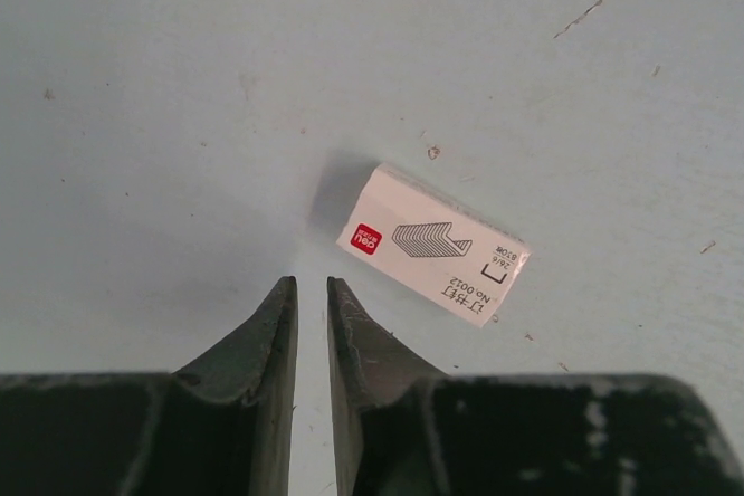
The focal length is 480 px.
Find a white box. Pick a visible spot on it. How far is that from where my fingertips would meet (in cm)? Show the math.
Where the fingertips would meet: pixel (311, 286), depth ≈ 14.9 cm
White box: pixel (413, 234), depth ≈ 14.9 cm
Forward = object depth - fingertip depth = 14.9 - 14.9 = 0.0 cm
Right of the fingertips ≈ 3.2 cm
Down from the fingertips ≈ -1.6 cm
Straight-line distance = sqrt(forward^2 + right^2 + down^2) = sqrt(0.0^2 + 3.2^2 + (-1.6)^2) = 3.6 cm
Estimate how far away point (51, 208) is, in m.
0.21
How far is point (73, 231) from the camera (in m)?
0.21
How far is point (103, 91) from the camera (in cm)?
19.5
